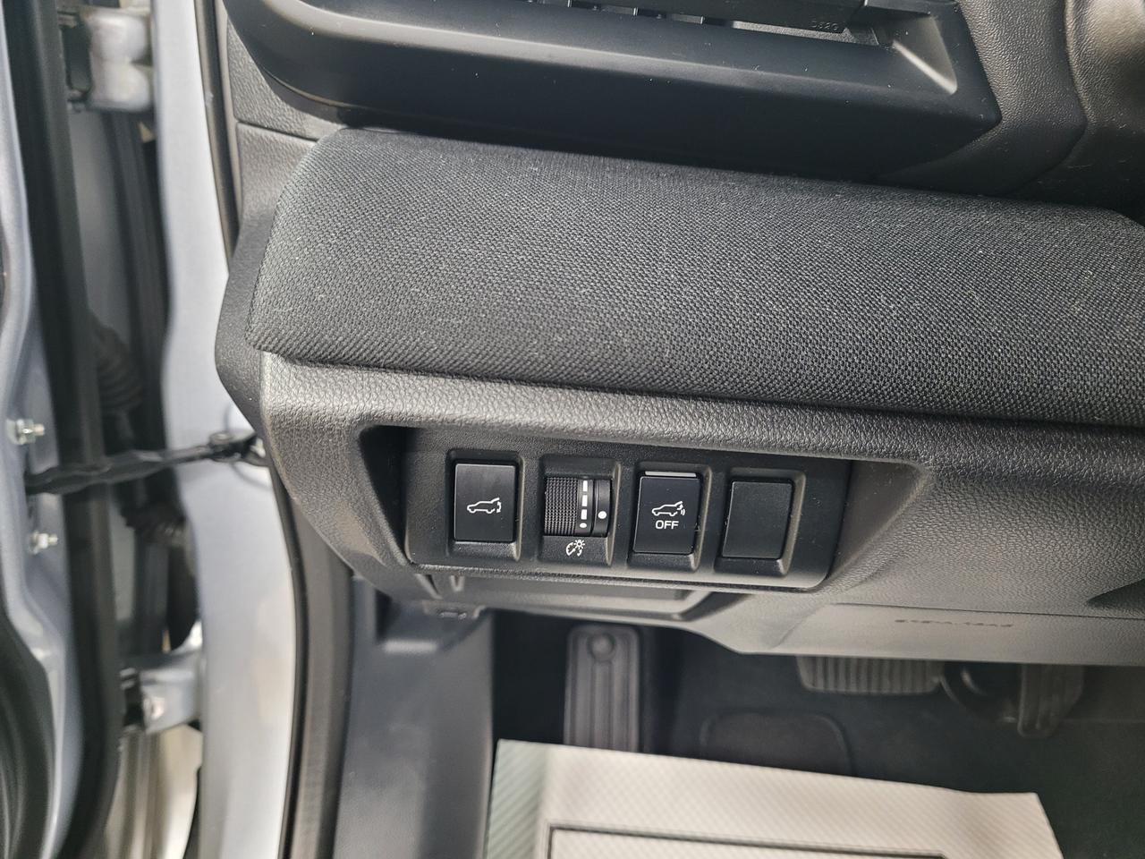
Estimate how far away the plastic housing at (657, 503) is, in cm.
32.8
